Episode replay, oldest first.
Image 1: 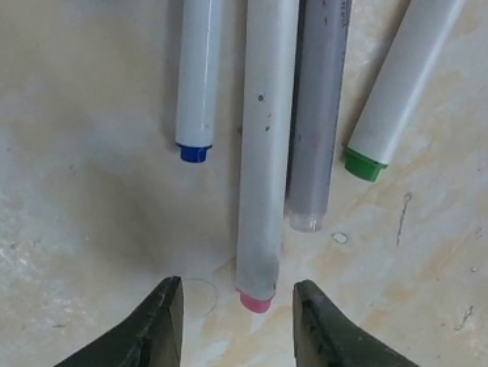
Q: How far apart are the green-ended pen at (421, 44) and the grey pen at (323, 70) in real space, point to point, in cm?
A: 2.7 centimetres
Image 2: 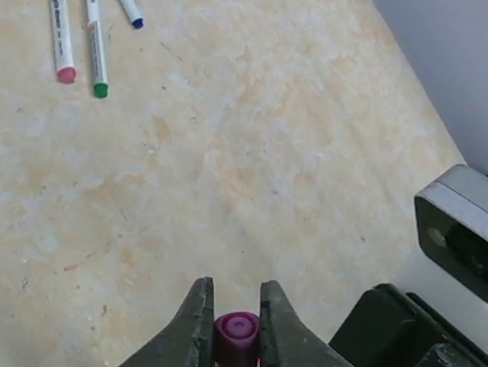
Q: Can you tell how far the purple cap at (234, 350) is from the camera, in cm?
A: 12.4 centimetres, roughly.
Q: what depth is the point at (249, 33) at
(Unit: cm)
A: Maybe 52.2 centimetres.
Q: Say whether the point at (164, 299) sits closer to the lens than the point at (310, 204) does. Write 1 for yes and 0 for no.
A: 1
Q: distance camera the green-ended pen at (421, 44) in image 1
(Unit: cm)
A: 13.6 centimetres.
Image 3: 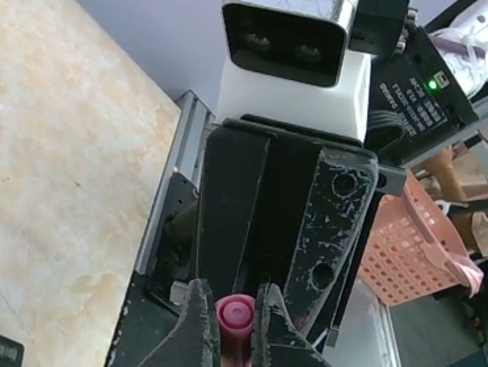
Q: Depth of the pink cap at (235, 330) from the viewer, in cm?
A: Depth: 10.5 centimetres.
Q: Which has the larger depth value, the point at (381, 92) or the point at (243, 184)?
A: Probably the point at (381, 92).
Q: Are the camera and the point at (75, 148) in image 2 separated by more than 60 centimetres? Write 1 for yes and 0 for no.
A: 0
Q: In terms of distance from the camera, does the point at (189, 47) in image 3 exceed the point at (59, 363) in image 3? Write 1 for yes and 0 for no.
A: 1
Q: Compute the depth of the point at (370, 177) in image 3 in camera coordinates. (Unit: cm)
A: Its depth is about 17.7 centimetres.
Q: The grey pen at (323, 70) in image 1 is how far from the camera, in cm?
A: Roughly 13.3 centimetres from the viewpoint.
